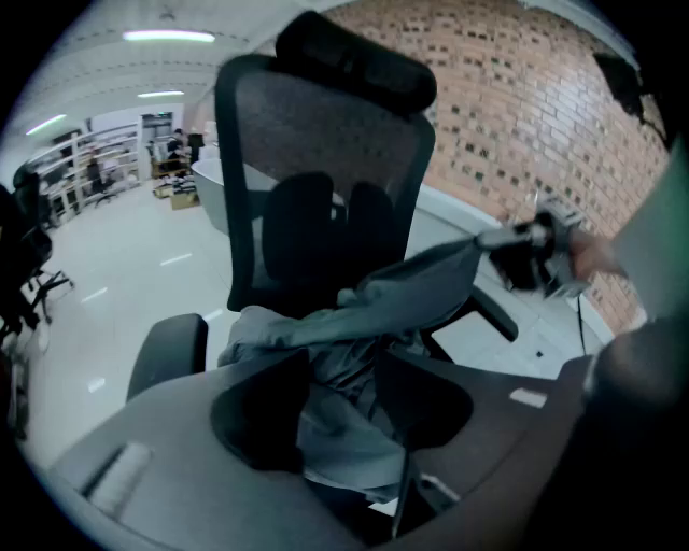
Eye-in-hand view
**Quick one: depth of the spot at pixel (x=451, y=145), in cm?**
64.6 centimeters.

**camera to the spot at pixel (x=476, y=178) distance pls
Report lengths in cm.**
64.8 centimeters.

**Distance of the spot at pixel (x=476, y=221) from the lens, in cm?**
65.4 centimeters.

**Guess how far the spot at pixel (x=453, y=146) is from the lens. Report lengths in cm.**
64.3 centimeters.

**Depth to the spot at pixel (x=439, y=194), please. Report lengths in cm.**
76.8 centimeters.

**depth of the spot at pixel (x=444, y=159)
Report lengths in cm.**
70.2 centimeters.

